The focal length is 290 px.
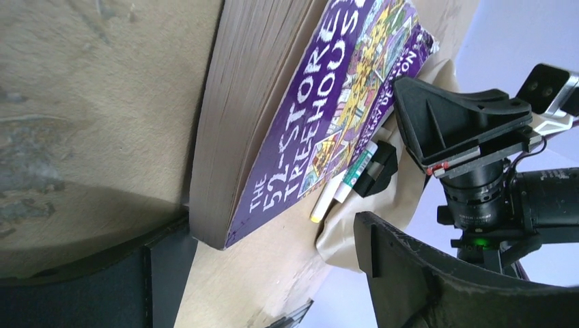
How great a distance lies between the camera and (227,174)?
11.3cm

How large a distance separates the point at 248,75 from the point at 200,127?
29 mm

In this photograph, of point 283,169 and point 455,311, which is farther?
point 283,169

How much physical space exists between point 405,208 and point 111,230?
344mm

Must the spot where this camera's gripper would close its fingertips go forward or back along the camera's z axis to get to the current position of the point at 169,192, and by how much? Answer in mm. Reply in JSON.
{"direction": "back", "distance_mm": 21}

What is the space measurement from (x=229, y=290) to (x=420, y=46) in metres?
0.256

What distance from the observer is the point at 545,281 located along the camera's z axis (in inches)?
29.06

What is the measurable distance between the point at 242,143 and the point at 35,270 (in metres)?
0.079

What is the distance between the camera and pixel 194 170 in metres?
0.120

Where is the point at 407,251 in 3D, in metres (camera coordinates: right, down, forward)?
(0.035, 0.026, 0.091)

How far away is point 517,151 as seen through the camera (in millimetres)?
255

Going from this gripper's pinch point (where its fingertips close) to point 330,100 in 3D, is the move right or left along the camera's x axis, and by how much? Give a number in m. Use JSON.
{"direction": "right", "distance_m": 0.026}

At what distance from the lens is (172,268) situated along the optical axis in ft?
0.372

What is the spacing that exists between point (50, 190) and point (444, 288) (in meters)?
0.109

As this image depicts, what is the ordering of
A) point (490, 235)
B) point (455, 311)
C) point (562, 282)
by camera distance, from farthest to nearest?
point (562, 282) → point (490, 235) → point (455, 311)

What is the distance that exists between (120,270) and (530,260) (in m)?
0.979

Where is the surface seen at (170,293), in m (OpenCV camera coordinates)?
(-0.048, 0.049, 0.112)

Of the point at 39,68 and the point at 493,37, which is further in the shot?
the point at 493,37

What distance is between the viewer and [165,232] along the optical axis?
10.8cm

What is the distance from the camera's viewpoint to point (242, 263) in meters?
0.243

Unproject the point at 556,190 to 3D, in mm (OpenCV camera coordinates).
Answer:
(248, 23, 274)

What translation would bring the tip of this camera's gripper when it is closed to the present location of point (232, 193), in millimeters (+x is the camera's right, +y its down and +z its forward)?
(-16, -15, -34)

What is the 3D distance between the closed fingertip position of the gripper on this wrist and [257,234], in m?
0.097

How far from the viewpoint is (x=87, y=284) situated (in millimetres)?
66

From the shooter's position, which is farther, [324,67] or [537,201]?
[537,201]

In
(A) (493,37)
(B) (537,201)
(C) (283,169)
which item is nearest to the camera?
(C) (283,169)

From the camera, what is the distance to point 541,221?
0.284m
